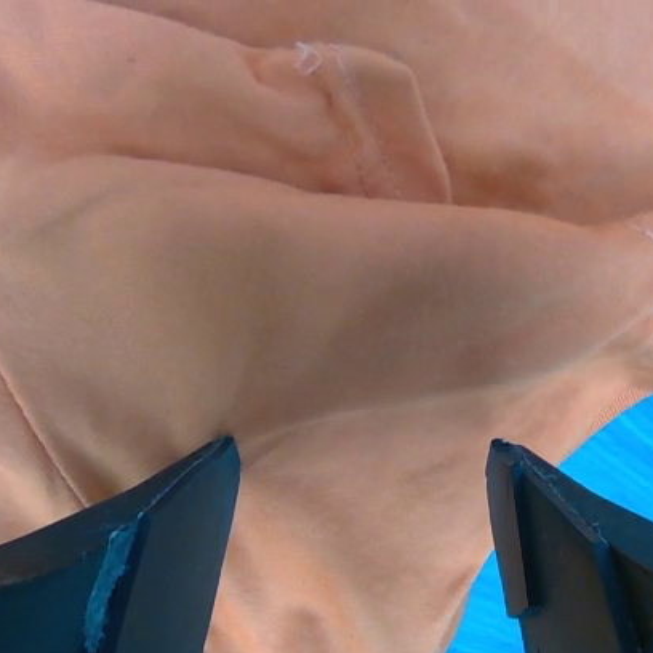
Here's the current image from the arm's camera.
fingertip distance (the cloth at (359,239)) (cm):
5.2
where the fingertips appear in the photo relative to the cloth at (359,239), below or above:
below
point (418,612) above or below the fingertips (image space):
below
